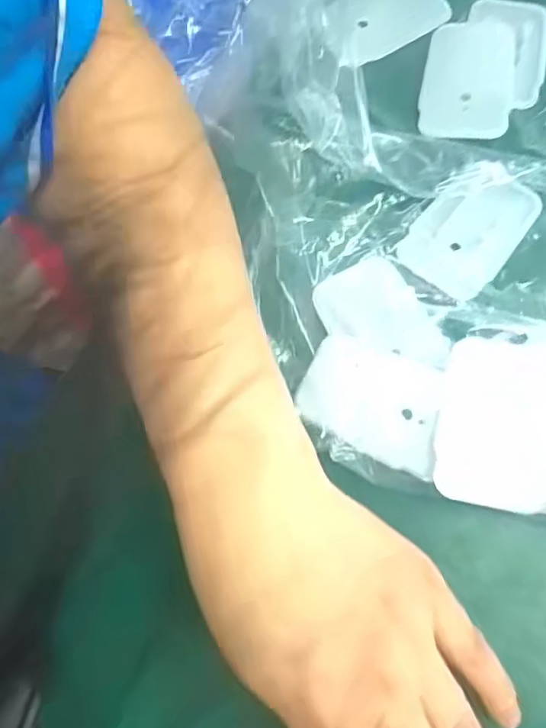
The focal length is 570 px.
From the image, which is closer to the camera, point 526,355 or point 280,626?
point 280,626

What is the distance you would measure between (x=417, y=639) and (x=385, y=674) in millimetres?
16

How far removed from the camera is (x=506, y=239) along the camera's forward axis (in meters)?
0.275

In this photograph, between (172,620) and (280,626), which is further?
(172,620)

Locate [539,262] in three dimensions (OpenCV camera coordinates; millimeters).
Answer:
(124, -48, 268)

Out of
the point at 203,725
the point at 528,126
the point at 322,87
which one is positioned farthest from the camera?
the point at 528,126

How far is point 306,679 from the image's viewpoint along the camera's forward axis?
0.556ft

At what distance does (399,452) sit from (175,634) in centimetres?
12.2

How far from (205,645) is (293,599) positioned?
0.290 ft

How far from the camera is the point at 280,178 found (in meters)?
0.268

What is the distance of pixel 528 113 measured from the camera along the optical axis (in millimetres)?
293

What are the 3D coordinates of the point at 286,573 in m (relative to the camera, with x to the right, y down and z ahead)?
(0.004, 0.066, 0.182)

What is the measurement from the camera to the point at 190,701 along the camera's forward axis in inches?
9.28

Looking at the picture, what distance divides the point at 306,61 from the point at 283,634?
0.225 meters

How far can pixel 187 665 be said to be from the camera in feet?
0.789

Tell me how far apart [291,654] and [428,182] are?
0.217 metres

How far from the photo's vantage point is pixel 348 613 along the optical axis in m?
0.177

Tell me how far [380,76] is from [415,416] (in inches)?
7.28

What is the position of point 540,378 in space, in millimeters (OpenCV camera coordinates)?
(118, 7, 253)

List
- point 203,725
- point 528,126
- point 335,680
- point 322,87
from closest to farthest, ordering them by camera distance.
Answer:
point 335,680, point 203,725, point 322,87, point 528,126

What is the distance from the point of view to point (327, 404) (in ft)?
0.824

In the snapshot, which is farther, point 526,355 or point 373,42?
point 373,42

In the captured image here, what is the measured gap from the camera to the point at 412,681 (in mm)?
177
